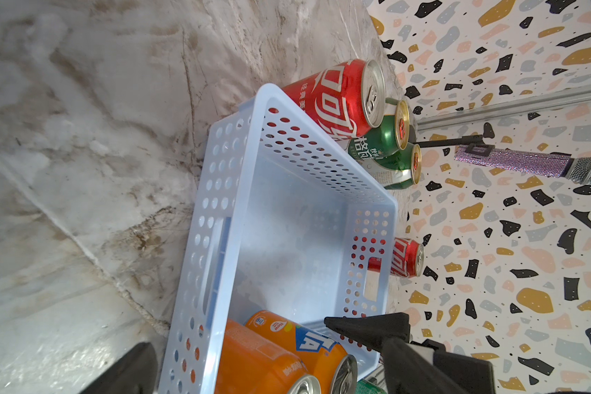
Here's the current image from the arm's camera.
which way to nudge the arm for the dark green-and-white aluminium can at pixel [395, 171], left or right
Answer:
Right
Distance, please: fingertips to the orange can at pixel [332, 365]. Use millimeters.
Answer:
Approx. 130 mm
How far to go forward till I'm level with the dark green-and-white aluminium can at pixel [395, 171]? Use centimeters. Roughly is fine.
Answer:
Approx. 26 cm
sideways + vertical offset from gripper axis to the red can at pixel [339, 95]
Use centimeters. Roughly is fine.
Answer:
Right: 6 cm and up: 9 cm
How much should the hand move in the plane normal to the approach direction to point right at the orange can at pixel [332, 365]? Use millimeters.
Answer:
Right: 53 mm and down: 102 mm
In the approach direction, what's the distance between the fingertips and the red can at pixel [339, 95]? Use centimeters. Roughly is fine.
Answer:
Approx. 17 cm
